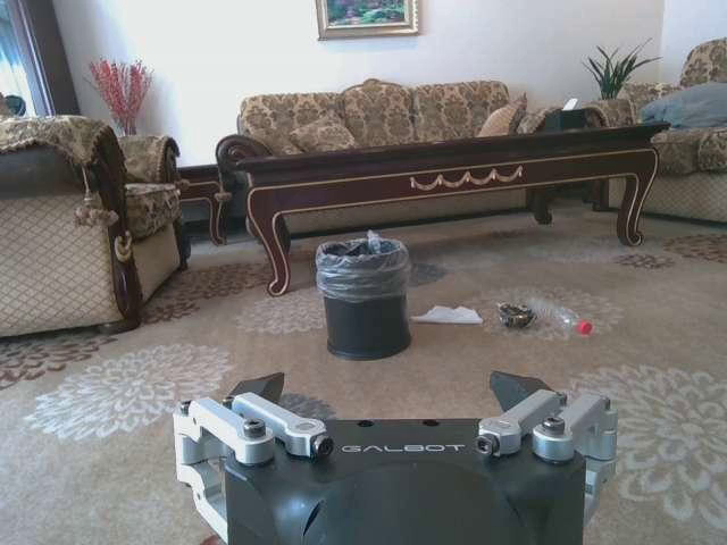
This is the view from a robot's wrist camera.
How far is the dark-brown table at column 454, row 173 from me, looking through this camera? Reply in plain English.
From the viewpoint of this photo, the dark-brown table at column 454, row 173 is 1.70m away.

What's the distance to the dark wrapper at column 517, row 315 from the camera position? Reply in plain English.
From the lens, the dark wrapper at column 517, row 315 is about 1.18m away.

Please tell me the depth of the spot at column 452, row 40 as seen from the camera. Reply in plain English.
From the viewpoint of this photo, the spot at column 452, row 40 is 3.55m away.

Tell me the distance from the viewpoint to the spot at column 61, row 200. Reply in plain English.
Measured from the camera, the spot at column 61, row 200 is 1.27m away.

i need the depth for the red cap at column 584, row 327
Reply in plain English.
The camera sees the red cap at column 584, row 327 at a depth of 1.09m.

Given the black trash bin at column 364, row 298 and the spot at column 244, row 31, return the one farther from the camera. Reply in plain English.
In this photo, of the black trash bin at column 364, row 298 and the spot at column 244, row 31, the more distant one is the spot at column 244, row 31.

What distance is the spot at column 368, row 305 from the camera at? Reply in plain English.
The depth at the spot at column 368, row 305 is 1.07m.

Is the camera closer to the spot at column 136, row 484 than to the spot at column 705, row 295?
Yes

